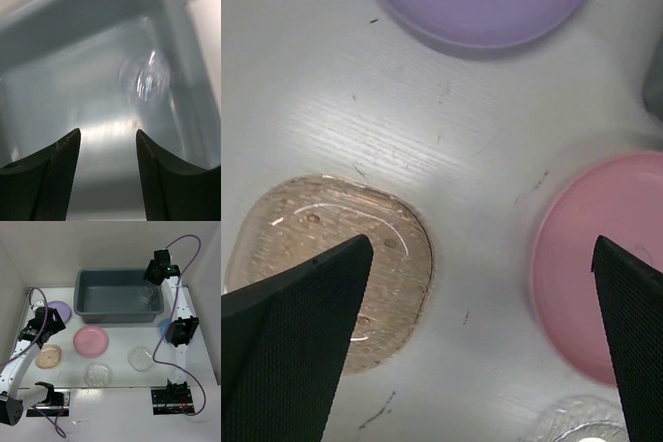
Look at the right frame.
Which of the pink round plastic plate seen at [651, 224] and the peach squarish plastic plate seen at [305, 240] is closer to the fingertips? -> The peach squarish plastic plate.
